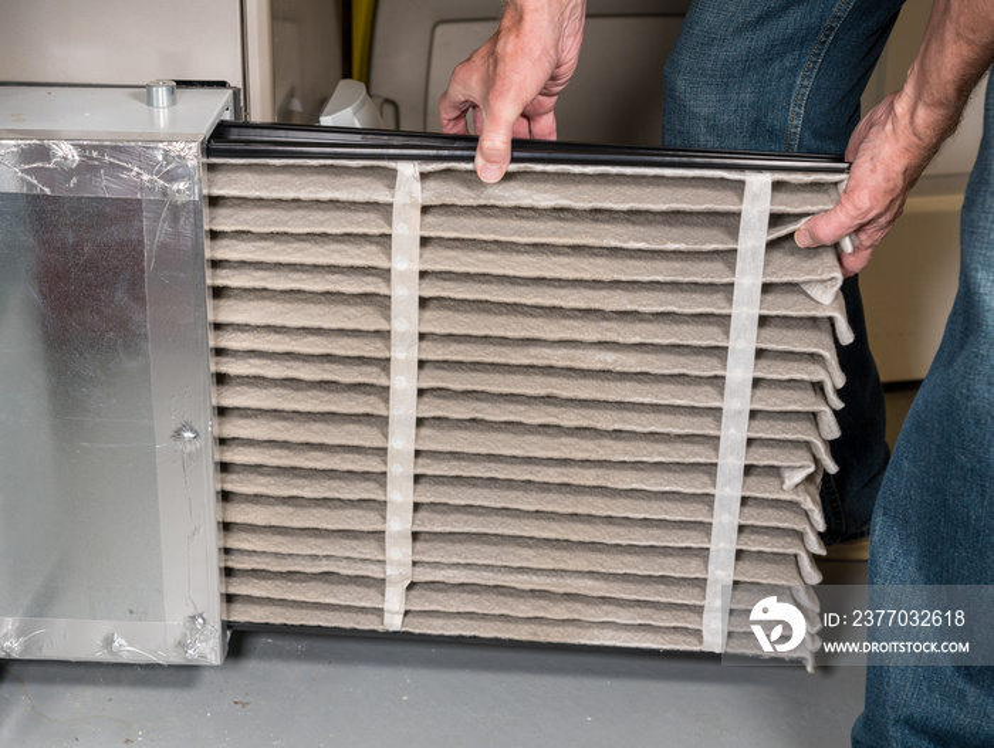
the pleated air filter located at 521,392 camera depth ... 1.21 meters
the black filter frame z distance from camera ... 1.16 meters
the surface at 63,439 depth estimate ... 1.20 meters
